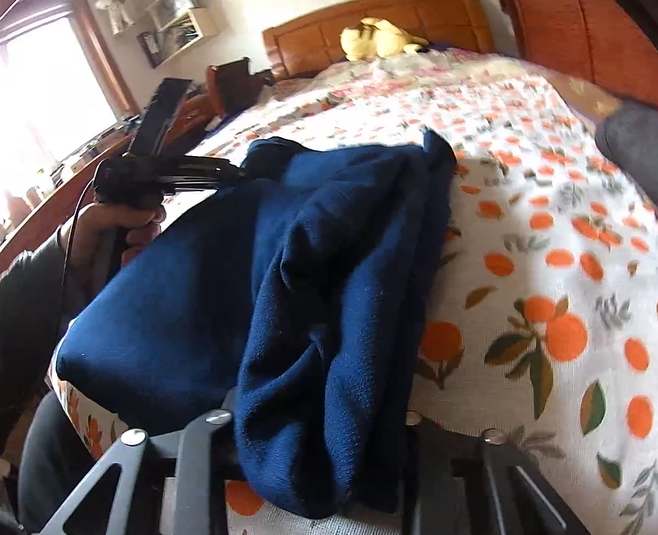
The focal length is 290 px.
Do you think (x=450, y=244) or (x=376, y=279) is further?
(x=450, y=244)

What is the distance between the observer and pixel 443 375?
0.118 m

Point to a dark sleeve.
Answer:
[2, 326]

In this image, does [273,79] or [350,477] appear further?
[273,79]

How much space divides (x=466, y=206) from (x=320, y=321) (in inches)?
6.97

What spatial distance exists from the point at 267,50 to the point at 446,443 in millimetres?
2163

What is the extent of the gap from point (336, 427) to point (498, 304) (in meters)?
0.113

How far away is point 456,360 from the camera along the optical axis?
12.1 centimetres

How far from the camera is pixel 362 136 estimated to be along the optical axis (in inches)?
17.15

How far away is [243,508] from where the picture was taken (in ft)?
0.301

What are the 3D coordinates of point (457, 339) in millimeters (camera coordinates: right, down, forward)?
(63, 34, 130)

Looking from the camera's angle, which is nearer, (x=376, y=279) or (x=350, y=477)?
(x=350, y=477)

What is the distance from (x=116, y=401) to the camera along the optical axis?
0.341ft

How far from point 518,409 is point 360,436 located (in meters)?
0.076

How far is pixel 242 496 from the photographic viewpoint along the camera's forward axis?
97 millimetres

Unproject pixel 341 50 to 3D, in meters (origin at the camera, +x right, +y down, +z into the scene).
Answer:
(0.101, -1.364, 1.470)

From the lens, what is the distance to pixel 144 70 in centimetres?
153.5

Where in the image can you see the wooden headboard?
(381, 7)

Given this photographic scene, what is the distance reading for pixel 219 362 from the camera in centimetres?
11.6
